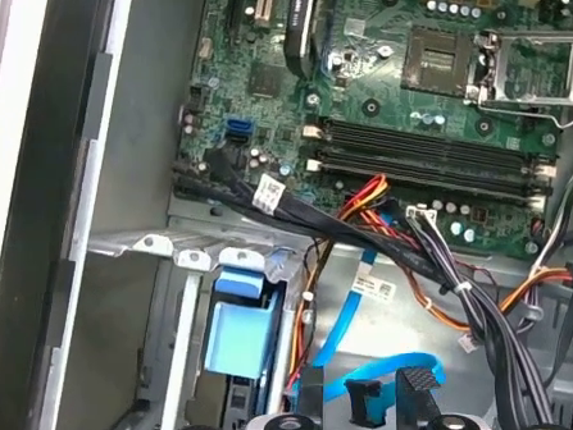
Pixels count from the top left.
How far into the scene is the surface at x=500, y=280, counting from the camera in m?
0.325 meters or so.
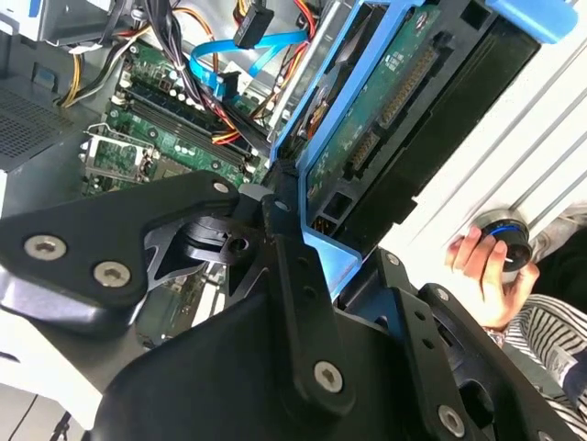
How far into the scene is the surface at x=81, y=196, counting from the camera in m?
0.451 meters or so.
